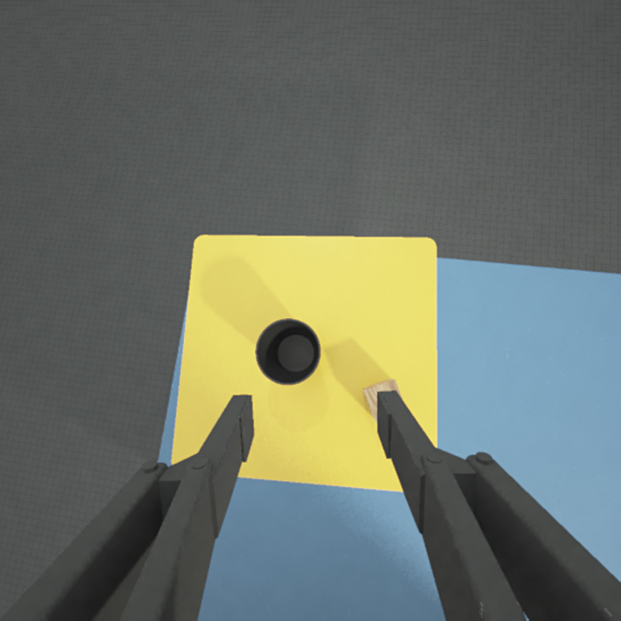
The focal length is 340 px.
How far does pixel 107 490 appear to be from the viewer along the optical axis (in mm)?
1197

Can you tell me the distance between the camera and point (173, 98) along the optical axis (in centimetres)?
141.5

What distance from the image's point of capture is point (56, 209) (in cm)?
139.2

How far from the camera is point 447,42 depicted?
1.327 metres

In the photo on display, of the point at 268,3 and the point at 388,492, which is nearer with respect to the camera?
the point at 388,492

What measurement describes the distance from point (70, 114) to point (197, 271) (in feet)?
4.686

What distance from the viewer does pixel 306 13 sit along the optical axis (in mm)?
1412

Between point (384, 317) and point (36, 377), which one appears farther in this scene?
point (36, 377)

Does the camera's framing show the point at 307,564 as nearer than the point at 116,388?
Yes

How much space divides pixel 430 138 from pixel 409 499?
141.5 centimetres

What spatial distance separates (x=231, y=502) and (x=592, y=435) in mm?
520

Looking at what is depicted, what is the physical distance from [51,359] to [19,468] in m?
0.395

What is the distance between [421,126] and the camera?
128.5 cm

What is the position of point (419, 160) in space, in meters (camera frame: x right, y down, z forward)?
(0.401, -0.551, 1.265)

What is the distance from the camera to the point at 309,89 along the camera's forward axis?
4.452 ft

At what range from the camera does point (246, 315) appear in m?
0.552

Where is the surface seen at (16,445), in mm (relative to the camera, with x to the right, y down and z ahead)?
(-1073, 491, 1256)

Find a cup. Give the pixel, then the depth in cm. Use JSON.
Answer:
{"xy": [287, 352], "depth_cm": 53.2}
